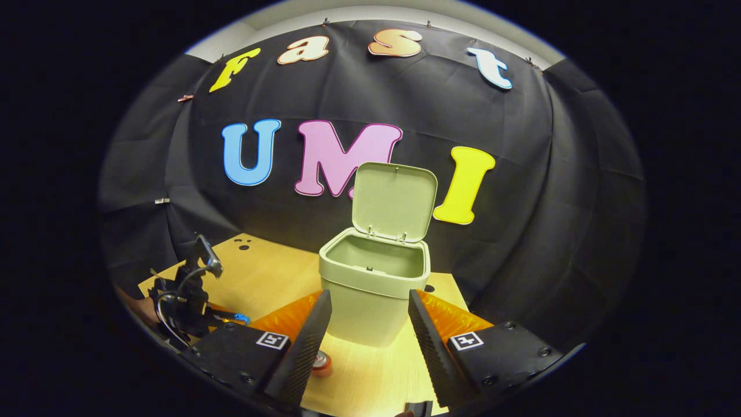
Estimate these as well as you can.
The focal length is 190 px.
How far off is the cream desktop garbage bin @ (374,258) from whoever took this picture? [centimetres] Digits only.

49.0

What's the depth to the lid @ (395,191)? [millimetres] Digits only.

413

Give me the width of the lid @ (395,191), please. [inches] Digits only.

7.3

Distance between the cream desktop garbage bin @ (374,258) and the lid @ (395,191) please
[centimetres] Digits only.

21.2

